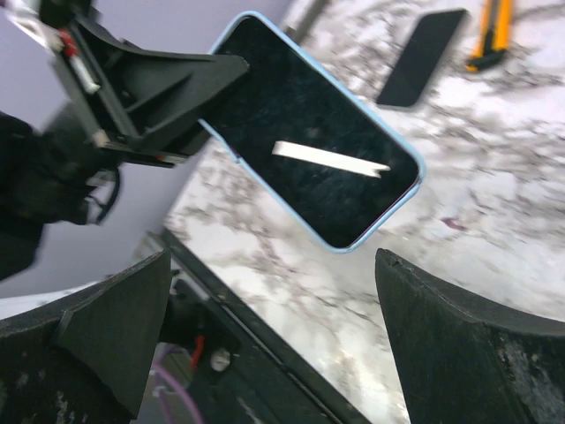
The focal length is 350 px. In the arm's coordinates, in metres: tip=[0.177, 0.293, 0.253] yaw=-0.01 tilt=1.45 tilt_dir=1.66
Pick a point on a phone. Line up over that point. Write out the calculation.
Phone: at (318, 169)
Going straight down, the gripper lands at: (441, 343)
Offset right in the picture ≈ 0.007 m, after correcting for the viewing angle (in raw pixels, the point is left of the landing spot)
Offset up in the picture ≈ 0.065 m
Picture right, in the arm's axes = (cos(yaw), sin(yaw)) = (cos(-0.01), sin(-0.01)) = (1.000, -0.010)
Picture up, in the arm's axes = (-sin(yaw), cos(yaw)) = (0.010, 1.000)
Move = offset right × picture right + offset up × picture up = 0.007 × (1.000, -0.010) + 0.065 × (0.010, 1.000) = (0.008, 0.065) m
Goal = tip + move = (0.177, 0.293) + (0.008, 0.065) = (0.185, 0.358) m
Length of the move = √(0.008² + 0.065²) = 0.065 m
Already lined up (within 0.02 m)? 0.065 ≥ 0.02, so no
